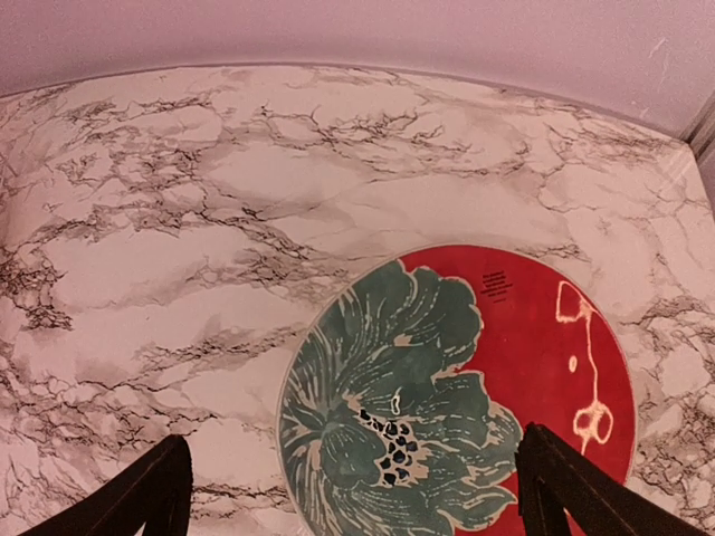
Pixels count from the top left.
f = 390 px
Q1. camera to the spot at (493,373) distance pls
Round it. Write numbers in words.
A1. twenty-one centimetres

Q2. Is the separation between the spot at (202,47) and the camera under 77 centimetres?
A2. yes

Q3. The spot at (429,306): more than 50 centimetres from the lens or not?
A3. no

